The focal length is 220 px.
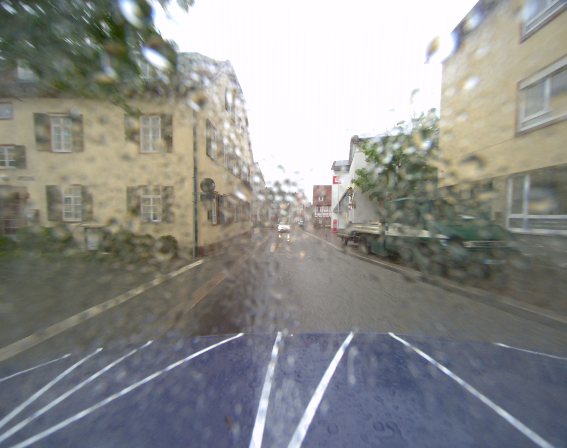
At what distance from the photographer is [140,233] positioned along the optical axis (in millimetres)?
8941

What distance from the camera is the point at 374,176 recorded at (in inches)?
686

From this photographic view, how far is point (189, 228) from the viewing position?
29.0ft

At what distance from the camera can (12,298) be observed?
14.3ft

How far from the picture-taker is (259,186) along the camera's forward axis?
181 ft

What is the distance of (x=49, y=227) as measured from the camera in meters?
9.05

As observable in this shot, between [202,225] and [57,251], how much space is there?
214 inches

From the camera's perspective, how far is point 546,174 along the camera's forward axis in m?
8.23

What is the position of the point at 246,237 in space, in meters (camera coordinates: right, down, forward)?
(-3.02, 1.10, 17.52)

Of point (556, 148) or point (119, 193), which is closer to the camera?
point (556, 148)

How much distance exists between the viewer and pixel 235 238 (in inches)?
556

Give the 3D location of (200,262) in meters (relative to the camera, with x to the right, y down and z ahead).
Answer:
(-3.30, 1.56, 8.59)

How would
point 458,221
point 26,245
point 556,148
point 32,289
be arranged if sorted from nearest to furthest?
point 32,289, point 458,221, point 556,148, point 26,245

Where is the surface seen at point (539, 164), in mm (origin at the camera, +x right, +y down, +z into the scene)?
(8277, -1904, 7092)

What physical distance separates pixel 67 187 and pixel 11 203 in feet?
14.6

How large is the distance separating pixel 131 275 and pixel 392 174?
1802cm

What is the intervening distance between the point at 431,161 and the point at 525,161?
13718 millimetres

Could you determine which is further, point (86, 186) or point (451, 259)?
point (86, 186)

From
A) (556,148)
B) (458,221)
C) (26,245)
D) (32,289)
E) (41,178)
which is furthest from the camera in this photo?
(41,178)

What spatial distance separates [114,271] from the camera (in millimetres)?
7649

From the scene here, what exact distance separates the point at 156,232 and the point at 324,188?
1923 inches

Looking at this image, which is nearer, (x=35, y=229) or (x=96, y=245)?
(x=96, y=245)

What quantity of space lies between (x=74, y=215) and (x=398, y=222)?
42.1 ft
